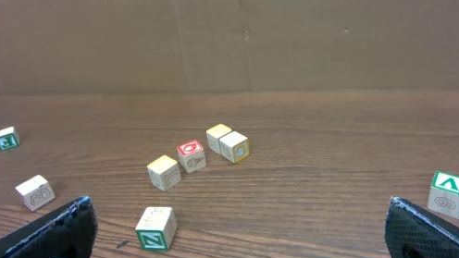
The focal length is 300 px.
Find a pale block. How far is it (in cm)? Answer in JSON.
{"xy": [191, 151], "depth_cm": 41.7}
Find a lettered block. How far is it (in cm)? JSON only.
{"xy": [36, 192], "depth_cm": 38.6}
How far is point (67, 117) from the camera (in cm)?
65.6
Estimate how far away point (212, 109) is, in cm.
59.7
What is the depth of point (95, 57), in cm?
73.8
